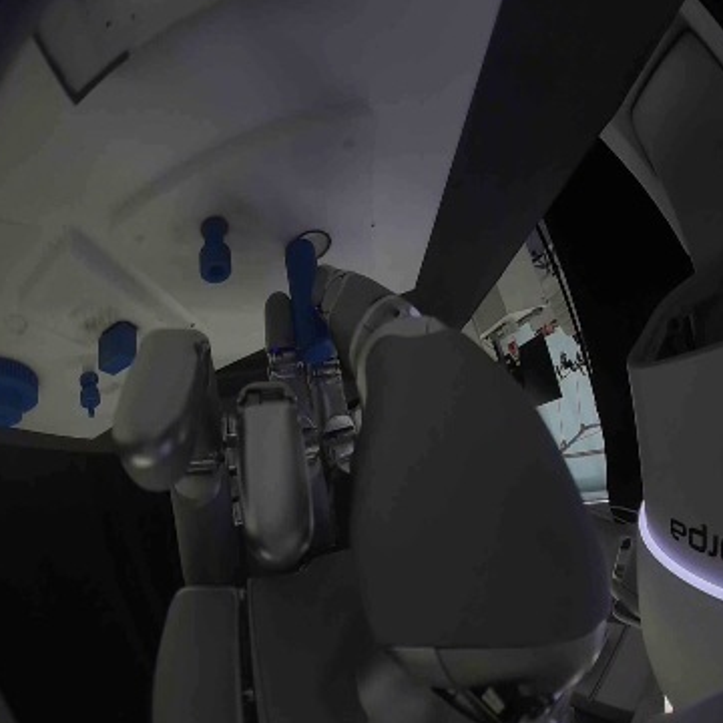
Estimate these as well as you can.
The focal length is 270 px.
Question: Quick sanity check: the spot at (549, 111) more than 5 cm out from the camera? Return a boolean.
Answer: true

Question: The spot at (358, 235) is how far from the spot at (436, 280) (centimetres)?
Answer: 13

Question: Estimate the depth separation of the spot at (358, 235) relative to the spot at (378, 155). Give it in centimetres.
Answer: 4

Question: What's the depth to the spot at (436, 280) (centimetres)?
Answer: 25

Question: How far from the camera would you say the spot at (374, 173) is (centimetres)?
Answer: 12

Question: For this image, determine the depth of the spot at (501, 139). Give it in centimetres.
Answer: 12

